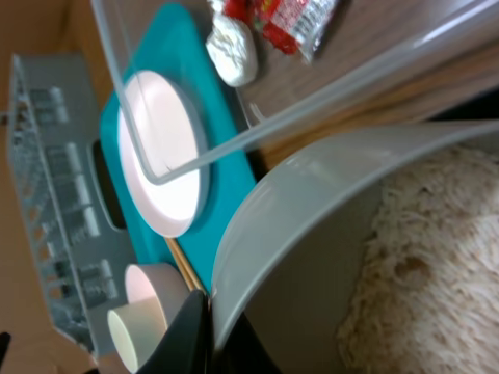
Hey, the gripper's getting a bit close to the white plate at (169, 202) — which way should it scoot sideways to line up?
left
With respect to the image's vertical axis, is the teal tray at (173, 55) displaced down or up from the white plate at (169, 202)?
up
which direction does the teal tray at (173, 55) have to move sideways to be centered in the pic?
right
